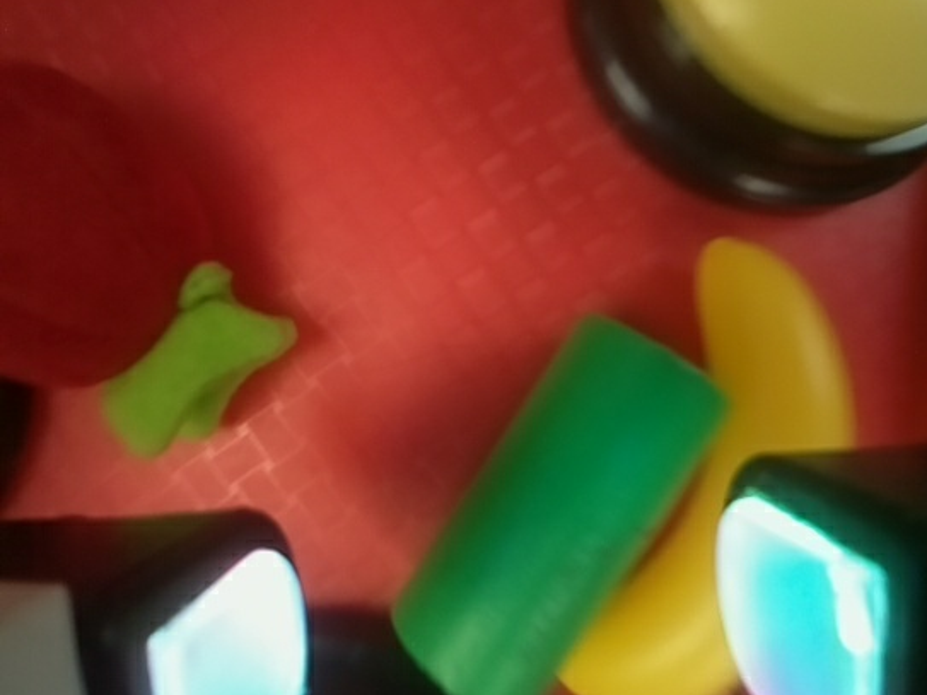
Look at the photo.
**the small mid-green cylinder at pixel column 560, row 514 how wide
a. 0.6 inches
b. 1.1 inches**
b.

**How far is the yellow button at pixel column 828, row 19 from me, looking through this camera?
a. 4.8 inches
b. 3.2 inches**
b.

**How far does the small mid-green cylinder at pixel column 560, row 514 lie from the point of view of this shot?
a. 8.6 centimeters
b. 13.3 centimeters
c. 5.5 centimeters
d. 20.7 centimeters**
a.

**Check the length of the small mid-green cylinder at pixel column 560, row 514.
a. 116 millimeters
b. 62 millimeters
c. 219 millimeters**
b.

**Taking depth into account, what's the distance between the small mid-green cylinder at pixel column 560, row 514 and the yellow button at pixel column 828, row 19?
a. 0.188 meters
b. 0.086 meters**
b.

